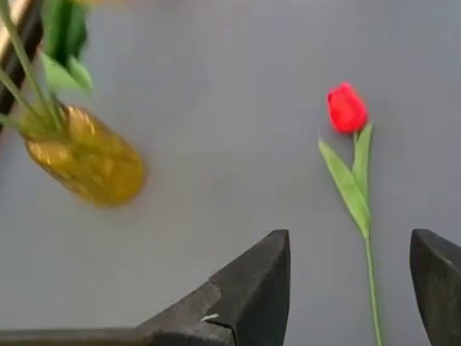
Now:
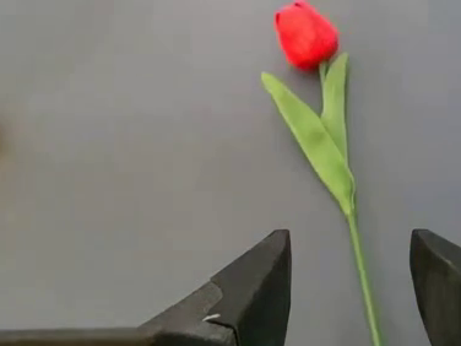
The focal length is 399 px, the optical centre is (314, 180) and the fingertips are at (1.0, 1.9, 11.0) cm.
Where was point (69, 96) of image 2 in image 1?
[189, 141]
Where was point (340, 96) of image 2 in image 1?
[365, 154]
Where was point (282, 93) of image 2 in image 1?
[330, 156]
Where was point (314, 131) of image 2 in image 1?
[348, 182]
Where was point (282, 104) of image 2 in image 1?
[330, 164]
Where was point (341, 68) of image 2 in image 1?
[367, 135]
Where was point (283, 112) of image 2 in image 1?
[330, 169]
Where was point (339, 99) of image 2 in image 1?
[364, 157]
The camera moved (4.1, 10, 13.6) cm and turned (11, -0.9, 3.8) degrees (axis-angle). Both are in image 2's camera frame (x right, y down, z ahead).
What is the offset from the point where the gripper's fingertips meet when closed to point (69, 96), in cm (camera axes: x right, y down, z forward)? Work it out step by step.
Match in image 1: (189, 141)
Lens distortion: small
Corrected for the turn = (189, 141) rotated by (-11, 0.9, -3.8) degrees = (196, 226)
Disparity in y = 226 - 96 = 130 px
Pixels from centre = 226 - 180 = 46 px
Depth = (focal length * move down - pixels from centre * move ahead) / disparity = (399 * 10 - 46 * 13.6) / 130 = (3990 - 625.6) / 130 = 3364.4 / 130 = 25.9 cm
Right of the camera: about -16.1 cm
Down from the camera: about -5.5 cm
From the fingertips = (right, down, depth) - fingertips = (-16.1, -5.5, 25.9) - (1.0, 1.9, 11.0) = (-17.1, -7.4, 14.9) cm
Between the fingers? no
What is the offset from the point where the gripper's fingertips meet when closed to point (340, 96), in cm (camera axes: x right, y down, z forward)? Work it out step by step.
Match in image 1: (365, 154)
Lens distortion: small
Corrected for the turn = (365, 154) rotated by (-11, 0.9, -3.8) degrees = (372, 227)
Disparity in y = 227 - 96 = 131 px
Pixels from centre = 227 - 180 = 47 px
Depth = (focal length * move down - pixels from centre * move ahead) / disparity = (399 * 10 - 47 * 13.6) / 131 = (3990 - 639.2) / 131 = 3350.8 / 131 = 25.6 cm
Right of the camera = (x - centre x) * depth / focal length = (340 - 314) * 25.6 / 399 = 1.7 cm
Down from the camera = (y - centre y) * depth / focal length = (96 - 180) * 25.6 / 399 = -5.4 cm
From the fingertips = (right, down, depth) - fingertips = (1.7, -5.4, 25.6) - (1.0, 1.9, 11.0) = (0.7, -7.3, 14.6) cm
Between the fingers? no
